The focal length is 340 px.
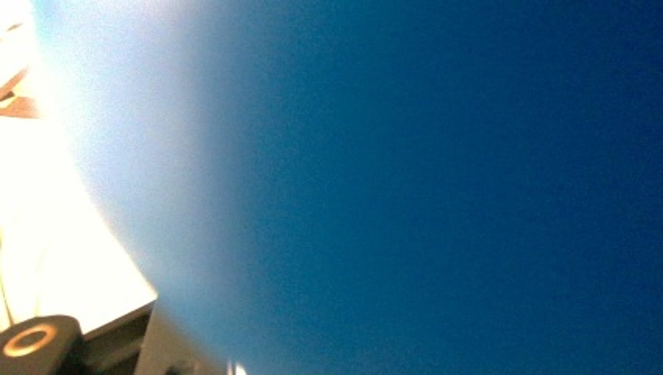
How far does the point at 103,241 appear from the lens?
0.371 m

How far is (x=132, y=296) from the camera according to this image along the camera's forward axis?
13.43 inches

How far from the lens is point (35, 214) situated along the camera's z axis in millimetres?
380

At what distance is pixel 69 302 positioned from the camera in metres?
0.334

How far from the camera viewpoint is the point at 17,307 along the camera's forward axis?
324 mm

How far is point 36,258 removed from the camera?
34.9 centimetres

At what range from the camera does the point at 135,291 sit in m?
0.343

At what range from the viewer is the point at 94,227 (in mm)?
380

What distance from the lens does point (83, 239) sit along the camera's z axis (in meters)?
0.370

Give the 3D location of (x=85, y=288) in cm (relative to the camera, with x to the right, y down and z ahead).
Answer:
(-24.9, 10.3, 34.2)
